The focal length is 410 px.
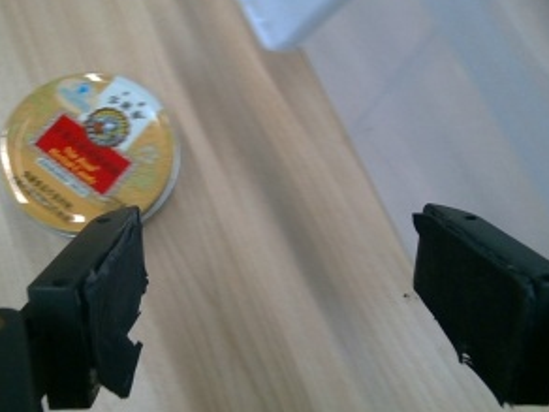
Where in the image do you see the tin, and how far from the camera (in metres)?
(89,164), 0.159 metres

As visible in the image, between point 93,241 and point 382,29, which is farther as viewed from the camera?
point 382,29

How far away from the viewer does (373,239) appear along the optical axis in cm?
19.7

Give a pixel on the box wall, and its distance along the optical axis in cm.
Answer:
[506,89], 23.1 cm

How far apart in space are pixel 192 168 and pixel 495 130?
16.0 centimetres

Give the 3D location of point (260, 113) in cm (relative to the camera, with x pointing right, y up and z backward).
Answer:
(-0.7, 4.6, -20.3)

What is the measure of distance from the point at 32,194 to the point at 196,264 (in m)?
0.07

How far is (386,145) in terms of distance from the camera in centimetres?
21.1

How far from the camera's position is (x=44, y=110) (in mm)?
161

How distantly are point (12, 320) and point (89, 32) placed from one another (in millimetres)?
180

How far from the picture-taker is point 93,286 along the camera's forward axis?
67 mm

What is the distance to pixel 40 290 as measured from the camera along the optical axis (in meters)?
0.06

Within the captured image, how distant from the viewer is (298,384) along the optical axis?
0.18 m

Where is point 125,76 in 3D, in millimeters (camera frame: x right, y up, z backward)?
(-74, 64, -195)

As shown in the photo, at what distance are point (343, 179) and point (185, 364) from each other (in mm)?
111

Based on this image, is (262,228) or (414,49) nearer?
(262,228)

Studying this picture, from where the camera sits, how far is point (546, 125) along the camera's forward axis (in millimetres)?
230

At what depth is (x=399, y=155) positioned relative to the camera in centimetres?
21.1

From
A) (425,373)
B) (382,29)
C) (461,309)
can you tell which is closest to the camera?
(461,309)
